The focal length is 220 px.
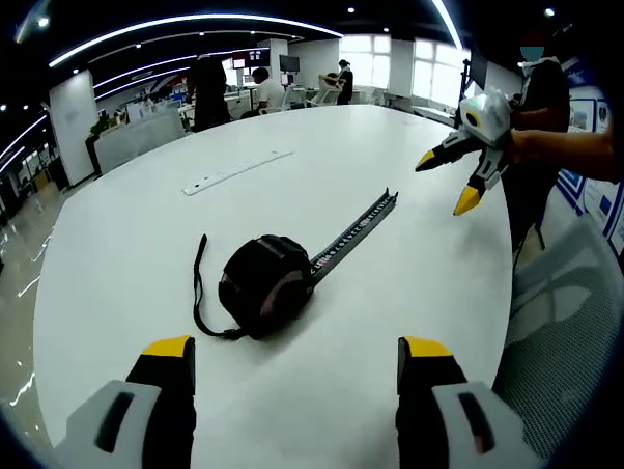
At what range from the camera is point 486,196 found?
439 mm

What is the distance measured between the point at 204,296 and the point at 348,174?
376 millimetres

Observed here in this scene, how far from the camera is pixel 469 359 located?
0.163 meters

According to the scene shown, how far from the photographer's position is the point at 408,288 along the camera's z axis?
0.240 metres

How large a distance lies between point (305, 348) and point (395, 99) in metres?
5.845

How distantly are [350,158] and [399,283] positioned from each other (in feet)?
1.317

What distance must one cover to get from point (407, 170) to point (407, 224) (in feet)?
0.817

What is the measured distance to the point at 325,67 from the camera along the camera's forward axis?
16.690 ft

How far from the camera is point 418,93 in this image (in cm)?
411.5

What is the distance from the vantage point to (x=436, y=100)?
3883 mm

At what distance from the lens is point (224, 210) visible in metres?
0.356

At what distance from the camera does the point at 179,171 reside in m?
0.505

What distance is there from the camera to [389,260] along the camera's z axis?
274 mm

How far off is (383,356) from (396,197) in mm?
288

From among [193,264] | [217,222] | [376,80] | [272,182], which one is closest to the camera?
[193,264]

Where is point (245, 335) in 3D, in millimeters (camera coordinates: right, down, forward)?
(-65, 97, 190)

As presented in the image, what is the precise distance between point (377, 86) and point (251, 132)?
548.0 centimetres

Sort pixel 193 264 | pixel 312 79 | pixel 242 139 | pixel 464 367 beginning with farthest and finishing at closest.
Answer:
pixel 312 79
pixel 242 139
pixel 193 264
pixel 464 367

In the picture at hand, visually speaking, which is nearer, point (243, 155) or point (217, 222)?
point (217, 222)

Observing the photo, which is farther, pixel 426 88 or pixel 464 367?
pixel 426 88

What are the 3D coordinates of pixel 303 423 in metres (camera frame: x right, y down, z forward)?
(-0.006, 0.153, 0.130)

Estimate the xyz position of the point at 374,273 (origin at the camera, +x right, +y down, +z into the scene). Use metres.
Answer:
(0.077, 0.047, 0.258)

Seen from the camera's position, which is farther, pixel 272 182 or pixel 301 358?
pixel 272 182
